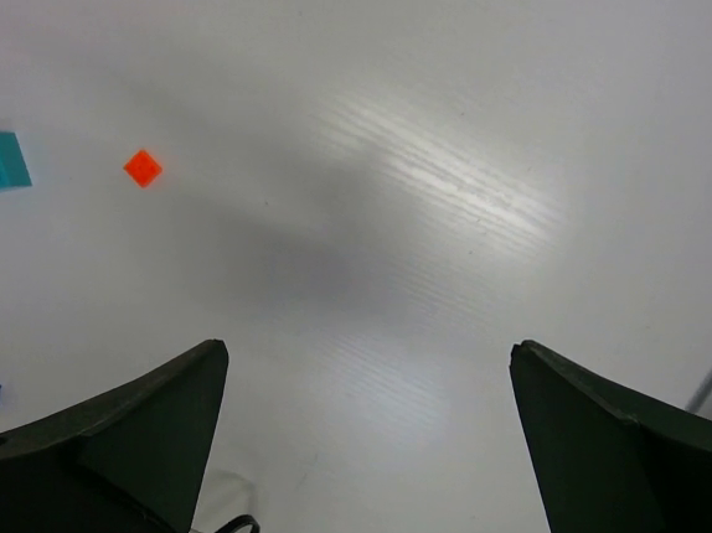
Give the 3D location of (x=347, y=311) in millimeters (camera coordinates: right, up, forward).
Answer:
(-5, -29, 311)

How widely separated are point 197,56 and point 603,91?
23.4 cm

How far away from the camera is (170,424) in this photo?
4.31 inches

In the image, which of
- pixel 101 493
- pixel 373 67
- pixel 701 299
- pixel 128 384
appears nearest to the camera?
pixel 101 493

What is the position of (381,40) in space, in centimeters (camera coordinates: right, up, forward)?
(1.4, 12.8, 27.8)

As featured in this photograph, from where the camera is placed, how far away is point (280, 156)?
11.50 inches

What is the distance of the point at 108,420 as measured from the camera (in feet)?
0.286

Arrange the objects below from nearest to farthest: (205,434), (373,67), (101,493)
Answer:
1. (101,493)
2. (205,434)
3. (373,67)

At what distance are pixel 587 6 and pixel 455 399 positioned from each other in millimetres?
249

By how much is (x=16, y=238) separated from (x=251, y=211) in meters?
0.146

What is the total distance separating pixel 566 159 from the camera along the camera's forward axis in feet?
0.946

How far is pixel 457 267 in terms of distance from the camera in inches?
11.95

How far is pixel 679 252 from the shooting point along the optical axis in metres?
0.298

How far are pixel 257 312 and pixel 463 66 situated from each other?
0.633 ft

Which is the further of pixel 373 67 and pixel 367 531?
pixel 367 531

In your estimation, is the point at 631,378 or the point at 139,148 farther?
the point at 631,378

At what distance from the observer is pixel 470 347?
0.314 m

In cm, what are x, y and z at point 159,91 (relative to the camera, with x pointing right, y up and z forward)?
(-11.3, 10.1, 28.6)

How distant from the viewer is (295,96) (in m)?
0.285

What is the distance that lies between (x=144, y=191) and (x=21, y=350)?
13.6 cm

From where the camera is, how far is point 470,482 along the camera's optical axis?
33.5cm

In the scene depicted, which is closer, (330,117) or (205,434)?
(205,434)

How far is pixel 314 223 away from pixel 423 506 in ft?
0.701
